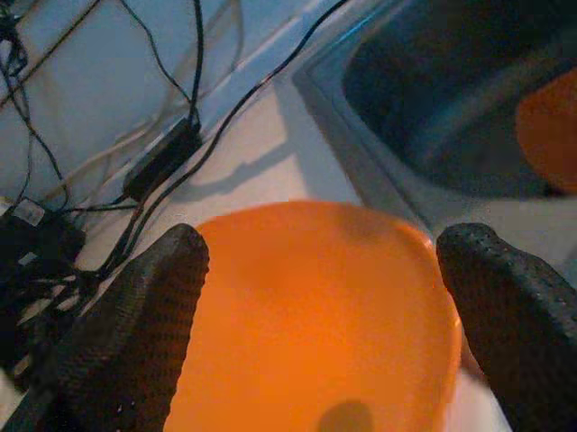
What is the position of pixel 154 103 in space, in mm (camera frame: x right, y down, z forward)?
(-189, -157, 510)

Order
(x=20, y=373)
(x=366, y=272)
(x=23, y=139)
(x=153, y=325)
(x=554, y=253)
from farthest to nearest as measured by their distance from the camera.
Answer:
(x=23, y=139) → (x=20, y=373) → (x=366, y=272) → (x=554, y=253) → (x=153, y=325)

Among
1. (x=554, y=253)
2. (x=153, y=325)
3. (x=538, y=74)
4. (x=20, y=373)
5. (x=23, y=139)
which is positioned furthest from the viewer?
(x=23, y=139)

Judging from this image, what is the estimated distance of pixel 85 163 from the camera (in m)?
0.55

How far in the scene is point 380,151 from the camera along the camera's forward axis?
0.27 m

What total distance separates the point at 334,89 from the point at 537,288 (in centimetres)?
34.7

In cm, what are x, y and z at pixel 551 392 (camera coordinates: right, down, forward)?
(4.1, 2.8, 5.8)

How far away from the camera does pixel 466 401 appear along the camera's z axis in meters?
0.14

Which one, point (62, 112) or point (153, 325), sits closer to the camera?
point (153, 325)

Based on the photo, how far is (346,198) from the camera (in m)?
0.26

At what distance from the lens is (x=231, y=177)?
1.302ft

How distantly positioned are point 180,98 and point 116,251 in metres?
0.22

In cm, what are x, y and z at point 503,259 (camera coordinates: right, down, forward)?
(4.2, 0.9, 7.2)

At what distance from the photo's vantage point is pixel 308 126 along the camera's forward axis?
0.36 meters

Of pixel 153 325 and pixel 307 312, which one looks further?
pixel 307 312

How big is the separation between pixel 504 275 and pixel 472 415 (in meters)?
0.10

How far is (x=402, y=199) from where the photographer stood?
225 millimetres

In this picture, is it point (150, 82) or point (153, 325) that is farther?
point (150, 82)

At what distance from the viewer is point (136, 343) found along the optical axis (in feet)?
0.21

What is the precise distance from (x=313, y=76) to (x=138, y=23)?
221 mm

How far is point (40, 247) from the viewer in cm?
51.8

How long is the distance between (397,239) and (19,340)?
40.6 cm

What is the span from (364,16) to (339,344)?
406 millimetres
